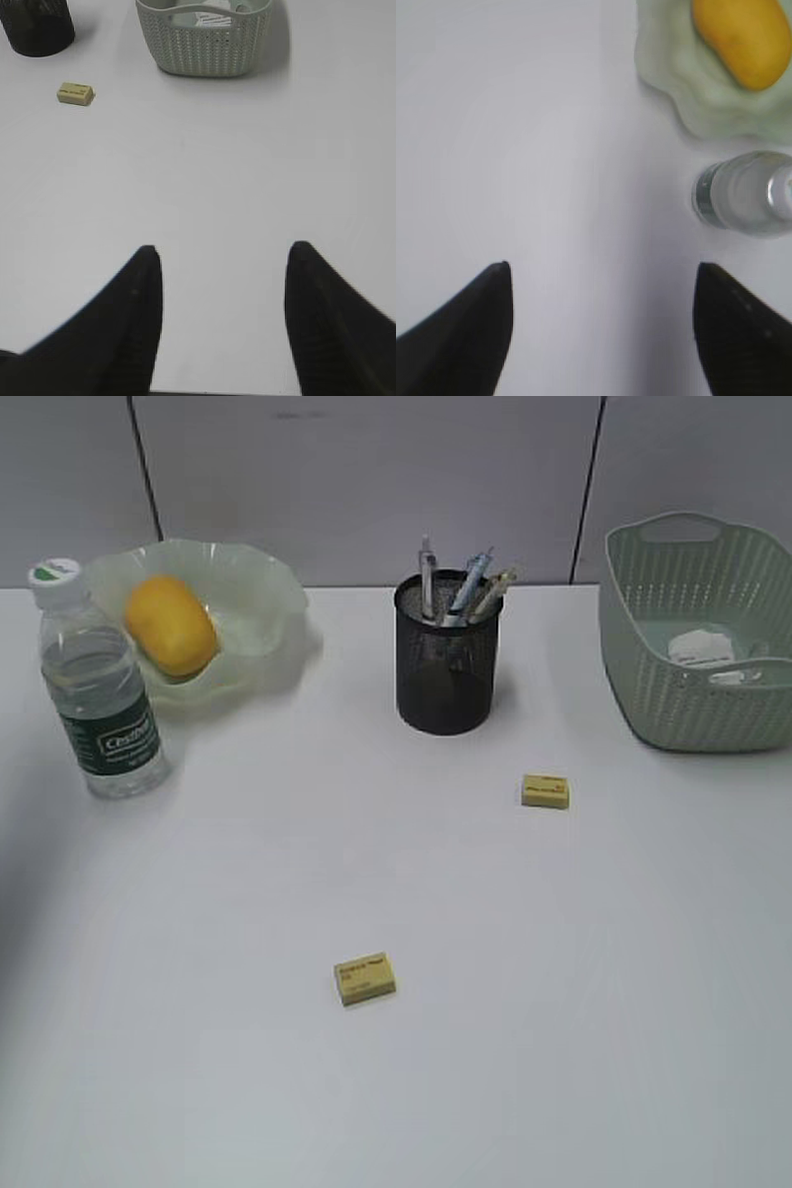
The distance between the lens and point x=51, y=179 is 17 in.
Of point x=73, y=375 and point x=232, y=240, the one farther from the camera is point x=232, y=240.
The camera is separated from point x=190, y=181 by 17 in.
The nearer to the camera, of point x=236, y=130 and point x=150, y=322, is point x=150, y=322.
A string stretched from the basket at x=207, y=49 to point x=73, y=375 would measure 18 in.
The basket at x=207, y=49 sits 19 in from the camera.
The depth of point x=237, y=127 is 19 in.
